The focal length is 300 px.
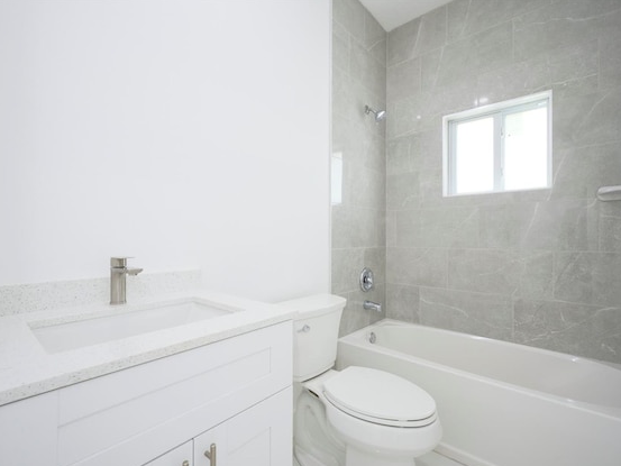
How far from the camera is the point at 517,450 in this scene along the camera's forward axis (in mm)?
1296

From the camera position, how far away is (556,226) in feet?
5.74

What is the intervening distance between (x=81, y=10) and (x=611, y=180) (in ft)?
8.06

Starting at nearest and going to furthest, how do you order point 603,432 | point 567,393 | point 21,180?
point 21,180, point 603,432, point 567,393

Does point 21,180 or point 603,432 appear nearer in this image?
point 21,180

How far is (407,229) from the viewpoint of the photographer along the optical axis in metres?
2.32

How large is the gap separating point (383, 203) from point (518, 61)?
1.23 m

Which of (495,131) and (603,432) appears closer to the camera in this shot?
(603,432)

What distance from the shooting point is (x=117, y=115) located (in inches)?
39.0

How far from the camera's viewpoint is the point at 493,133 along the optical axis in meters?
2.12

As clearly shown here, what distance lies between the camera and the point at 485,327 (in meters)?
1.97

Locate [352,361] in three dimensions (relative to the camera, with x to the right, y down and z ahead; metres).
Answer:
(0.25, 0.78, 1.81)

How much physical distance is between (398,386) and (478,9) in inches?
95.4

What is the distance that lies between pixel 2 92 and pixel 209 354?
891 mm

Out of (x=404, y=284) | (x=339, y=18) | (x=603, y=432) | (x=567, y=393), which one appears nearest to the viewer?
(x=603, y=432)

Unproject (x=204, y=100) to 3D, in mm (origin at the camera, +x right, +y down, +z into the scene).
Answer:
(-438, -549, 1231)

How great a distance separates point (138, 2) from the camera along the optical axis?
3.42ft

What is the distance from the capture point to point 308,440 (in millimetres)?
1492

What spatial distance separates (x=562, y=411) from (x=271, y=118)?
71.2 inches

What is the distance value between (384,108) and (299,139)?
1120 millimetres

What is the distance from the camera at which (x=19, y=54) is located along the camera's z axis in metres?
0.81

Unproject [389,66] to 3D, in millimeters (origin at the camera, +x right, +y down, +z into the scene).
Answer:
(642, -1357, 2433)

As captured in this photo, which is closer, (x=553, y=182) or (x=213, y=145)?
(x=213, y=145)
